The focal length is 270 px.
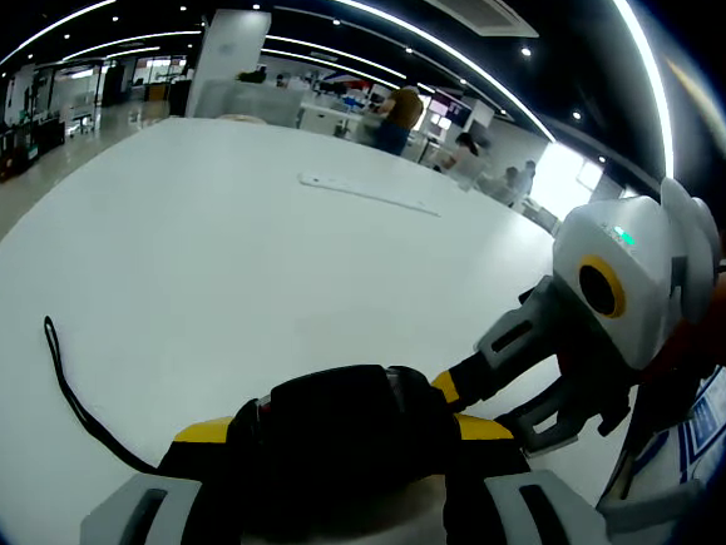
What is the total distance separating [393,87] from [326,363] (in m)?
6.42

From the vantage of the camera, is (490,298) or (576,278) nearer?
(576,278)

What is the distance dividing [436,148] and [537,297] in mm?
3805

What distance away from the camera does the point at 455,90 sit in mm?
5333

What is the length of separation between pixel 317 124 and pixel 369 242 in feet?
9.68

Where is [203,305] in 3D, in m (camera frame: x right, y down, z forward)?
(-0.117, 0.022, 0.170)

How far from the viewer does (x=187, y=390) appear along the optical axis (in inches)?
4.66

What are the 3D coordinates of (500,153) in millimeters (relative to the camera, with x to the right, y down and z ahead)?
(3309, -2916, 5351)

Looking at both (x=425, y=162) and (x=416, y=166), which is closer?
(x=416, y=166)

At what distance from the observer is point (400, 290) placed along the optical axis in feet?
0.90

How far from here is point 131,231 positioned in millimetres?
192

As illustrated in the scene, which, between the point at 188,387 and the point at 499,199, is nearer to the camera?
the point at 188,387

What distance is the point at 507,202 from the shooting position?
329.6cm

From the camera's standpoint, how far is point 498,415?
18.4 cm

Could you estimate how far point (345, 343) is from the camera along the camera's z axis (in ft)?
0.63

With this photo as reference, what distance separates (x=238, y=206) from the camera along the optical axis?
11.64 inches

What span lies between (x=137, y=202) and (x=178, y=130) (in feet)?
1.50
